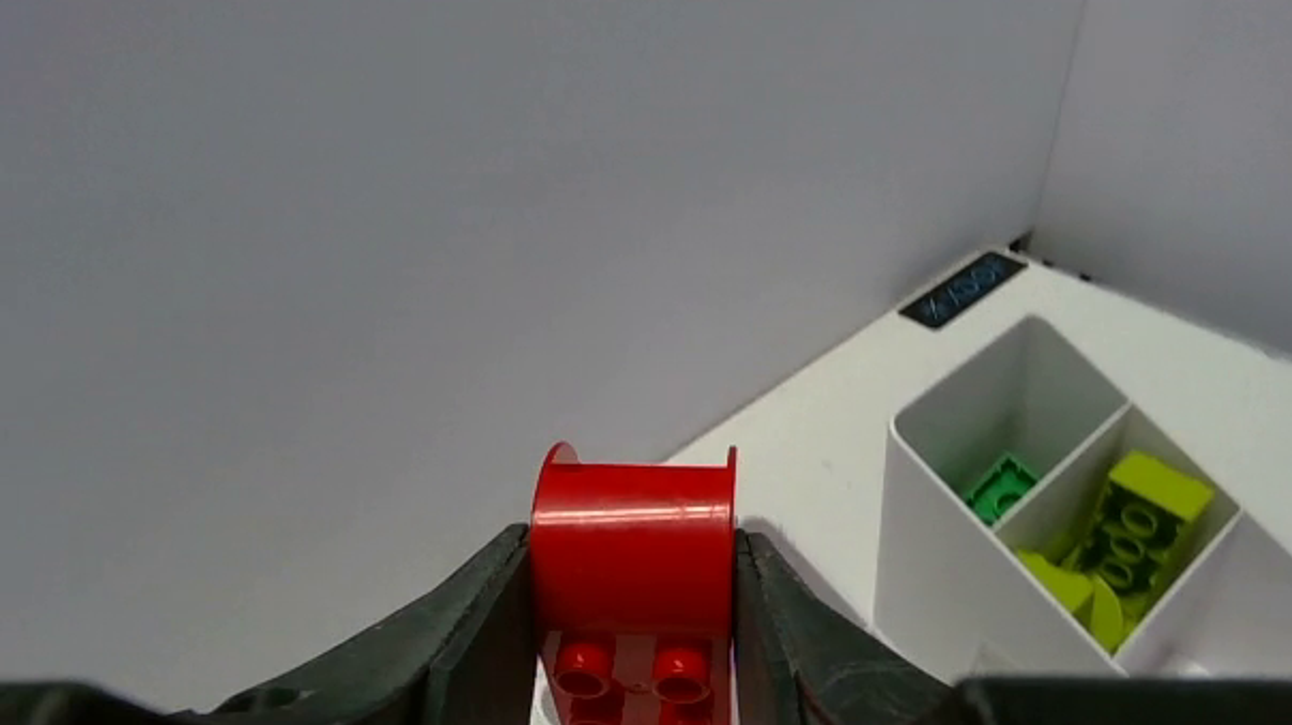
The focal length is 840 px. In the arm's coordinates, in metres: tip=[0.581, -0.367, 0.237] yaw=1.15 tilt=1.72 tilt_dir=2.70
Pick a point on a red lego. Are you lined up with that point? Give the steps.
Red lego: pixel (629, 542)
Going straight down, the gripper lands at: (638, 549)
Error right in the picture ≈ 0.001 m
Error up in the picture ≈ -0.013 m
Picture right, in the arm's axes = (cos(yaw), sin(yaw)) = (cos(1.15), sin(1.15)) = (0.408, 0.913)
Picture up, in the arm's axes = (-sin(yaw), cos(yaw)) = (-0.913, 0.408)
Move = error right × picture right + error up × picture up = 0.001 × (0.408, 0.913) + (-0.013) × (-0.913, 0.408) = (0.012, -0.004) m
Goal = tip + move = (0.581, -0.367) + (0.012, -0.004) = (0.593, -0.371) m
Length of the move = √(0.012² + (-0.004)²) = 0.013 m
Lined up (within 0.02 m)? 0.013 < 0.02, so yes
